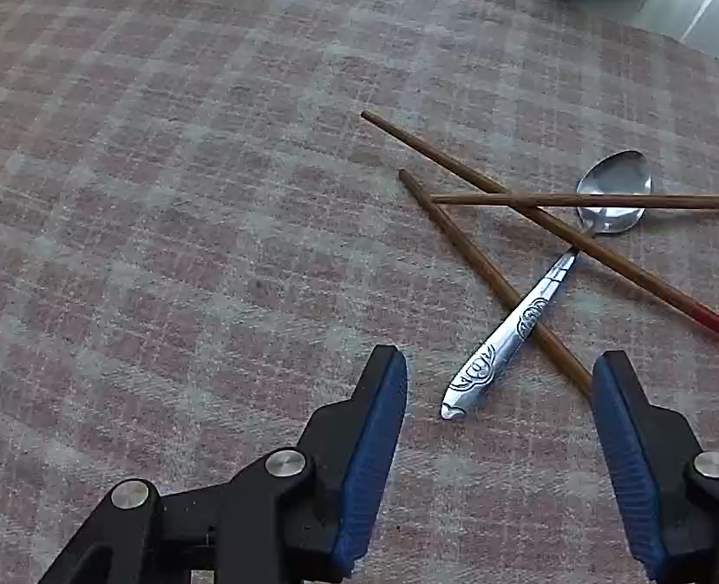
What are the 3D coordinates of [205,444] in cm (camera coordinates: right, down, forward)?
(-5.8, 5.5, 18.5)

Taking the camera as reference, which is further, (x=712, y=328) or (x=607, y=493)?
(x=712, y=328)

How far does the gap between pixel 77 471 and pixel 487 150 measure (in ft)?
0.76

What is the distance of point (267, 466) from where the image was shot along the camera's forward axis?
0.08 metres

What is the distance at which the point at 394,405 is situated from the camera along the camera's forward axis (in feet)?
0.35

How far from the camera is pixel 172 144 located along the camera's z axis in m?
0.24

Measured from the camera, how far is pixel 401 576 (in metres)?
0.17

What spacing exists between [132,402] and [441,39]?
9.73 inches

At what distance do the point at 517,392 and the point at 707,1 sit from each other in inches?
16.06

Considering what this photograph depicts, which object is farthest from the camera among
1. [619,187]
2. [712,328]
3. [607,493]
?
[619,187]

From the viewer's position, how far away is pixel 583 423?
191 mm

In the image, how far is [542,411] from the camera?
193mm

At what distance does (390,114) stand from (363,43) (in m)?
0.06

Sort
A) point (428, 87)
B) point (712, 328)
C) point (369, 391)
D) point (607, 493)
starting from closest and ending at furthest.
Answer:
point (369, 391)
point (607, 493)
point (712, 328)
point (428, 87)

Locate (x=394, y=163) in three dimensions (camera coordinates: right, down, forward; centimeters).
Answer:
(1.5, -5.9, 24.1)

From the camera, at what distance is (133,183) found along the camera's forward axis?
0.756 ft

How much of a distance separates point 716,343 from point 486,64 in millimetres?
194

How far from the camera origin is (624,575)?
16.4 cm

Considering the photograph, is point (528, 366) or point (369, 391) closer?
point (369, 391)

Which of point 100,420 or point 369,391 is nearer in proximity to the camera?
point 369,391

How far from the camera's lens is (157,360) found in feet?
0.65

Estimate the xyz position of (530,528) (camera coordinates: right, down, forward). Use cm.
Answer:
(5.7, 8.8, 17.4)
